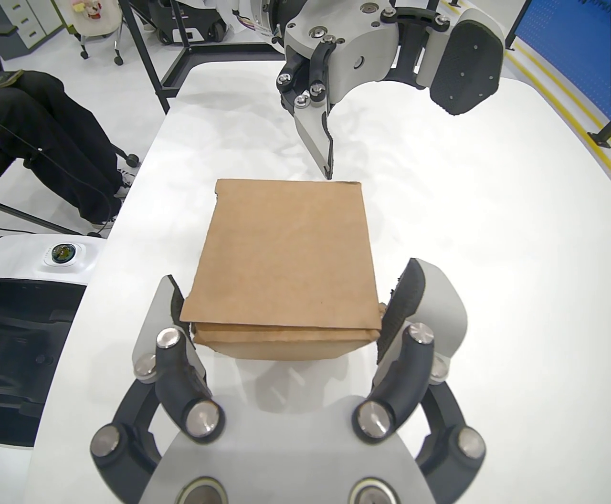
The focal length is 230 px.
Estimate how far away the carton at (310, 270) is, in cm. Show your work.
Physical size: about 7.7 cm
Edge pixels: (197, 268), (374, 272)
Size in pixels = sqrt((374 - 197)^2 + (272 - 268)^2) = 177 px
Depth = focal length * physical size / size in pixels = 230 * 7.7 / 177 = 10.0 cm
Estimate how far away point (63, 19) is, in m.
1.817
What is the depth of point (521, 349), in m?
0.166
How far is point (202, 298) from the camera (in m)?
0.094
